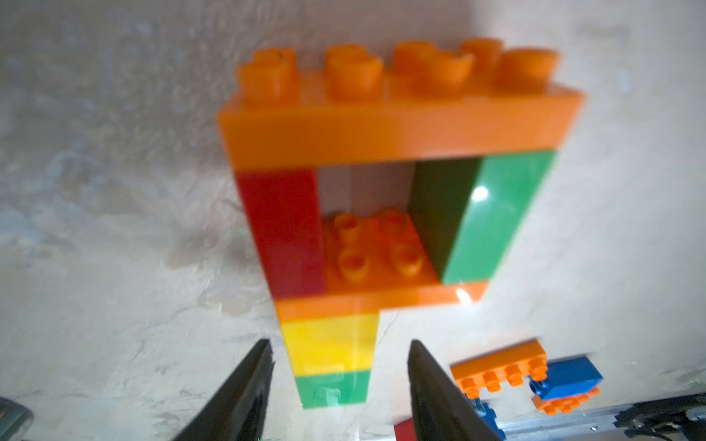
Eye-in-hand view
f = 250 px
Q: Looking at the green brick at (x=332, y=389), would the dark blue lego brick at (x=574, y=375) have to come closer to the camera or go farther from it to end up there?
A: closer
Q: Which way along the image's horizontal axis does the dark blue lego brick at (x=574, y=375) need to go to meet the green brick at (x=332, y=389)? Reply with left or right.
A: left
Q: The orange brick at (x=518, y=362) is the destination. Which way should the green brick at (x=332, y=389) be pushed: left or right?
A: right
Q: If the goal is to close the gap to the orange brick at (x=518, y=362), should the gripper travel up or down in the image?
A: down
